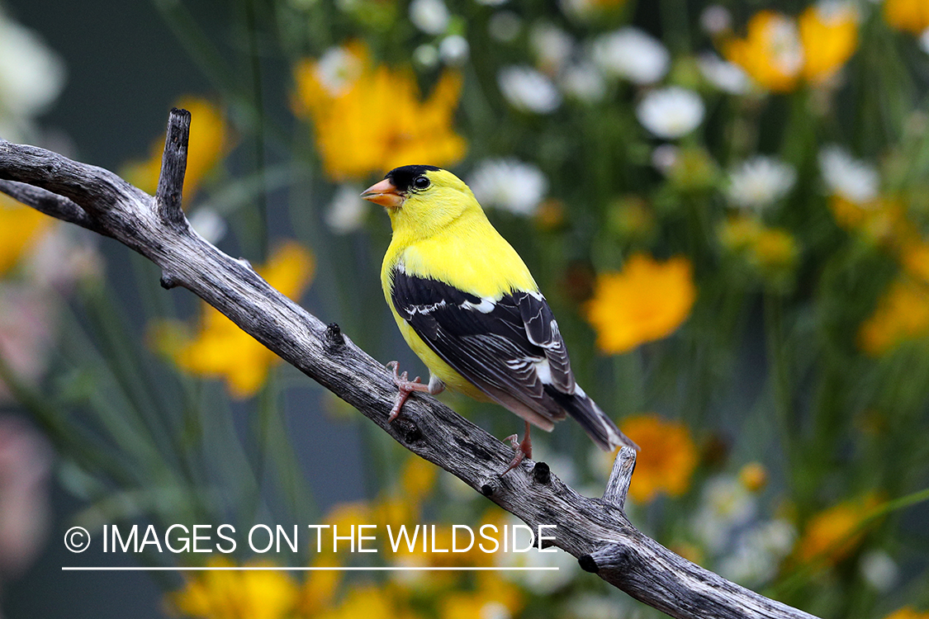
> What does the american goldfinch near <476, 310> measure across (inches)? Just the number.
2.1
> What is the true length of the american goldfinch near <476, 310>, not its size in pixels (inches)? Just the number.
4.4
